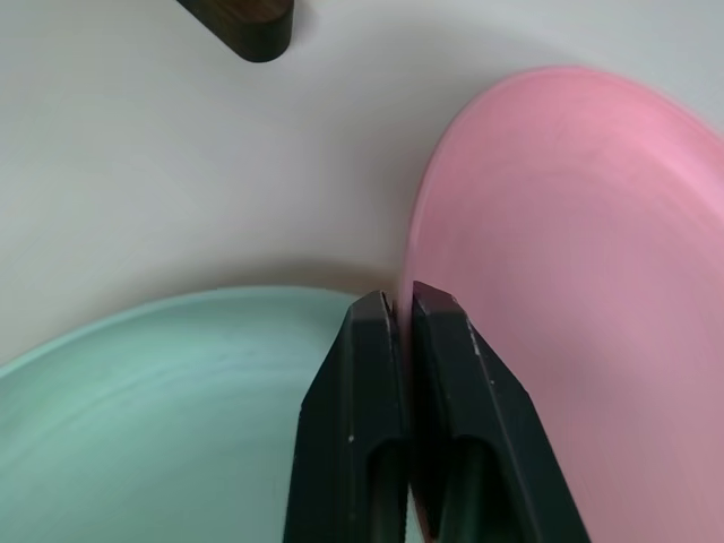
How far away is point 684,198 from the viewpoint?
0.562 ft

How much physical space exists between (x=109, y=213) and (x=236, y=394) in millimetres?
65

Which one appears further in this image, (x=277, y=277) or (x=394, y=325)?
(x=277, y=277)

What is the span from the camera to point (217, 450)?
0.12 metres

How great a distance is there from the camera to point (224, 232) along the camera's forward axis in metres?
0.14

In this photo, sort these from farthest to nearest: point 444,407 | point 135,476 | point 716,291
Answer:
point 716,291 > point 135,476 > point 444,407

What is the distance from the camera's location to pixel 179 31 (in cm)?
15.1

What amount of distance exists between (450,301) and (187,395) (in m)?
0.08

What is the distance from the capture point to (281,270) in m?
0.13

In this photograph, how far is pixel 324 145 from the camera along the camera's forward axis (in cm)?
15.1

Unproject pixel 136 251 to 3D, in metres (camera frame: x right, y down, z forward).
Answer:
(-0.063, -0.005, 0.127)

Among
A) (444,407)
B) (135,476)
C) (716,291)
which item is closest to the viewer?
(444,407)

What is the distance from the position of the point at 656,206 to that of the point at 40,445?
8.36 inches

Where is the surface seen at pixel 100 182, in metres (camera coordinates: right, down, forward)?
(-0.077, -0.026, 0.132)

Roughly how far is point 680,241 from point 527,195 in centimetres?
7.6

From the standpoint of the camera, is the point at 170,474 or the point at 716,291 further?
the point at 716,291

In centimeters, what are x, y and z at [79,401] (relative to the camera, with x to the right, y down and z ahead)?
(-7.0, 3.3, 11.1)

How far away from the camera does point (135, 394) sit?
11.4cm

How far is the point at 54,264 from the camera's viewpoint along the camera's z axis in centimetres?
12.1

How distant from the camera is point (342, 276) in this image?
0.14 meters

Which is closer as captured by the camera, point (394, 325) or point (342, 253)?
point (394, 325)

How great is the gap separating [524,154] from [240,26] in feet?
0.33
